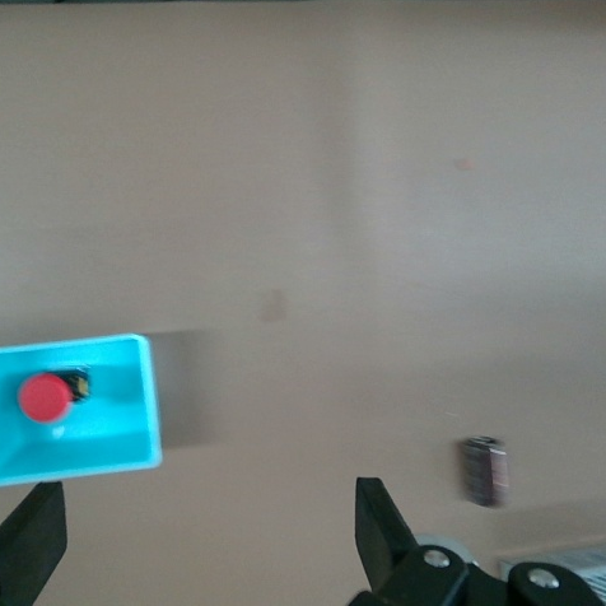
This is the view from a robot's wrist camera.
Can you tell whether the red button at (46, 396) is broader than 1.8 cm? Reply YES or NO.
YES
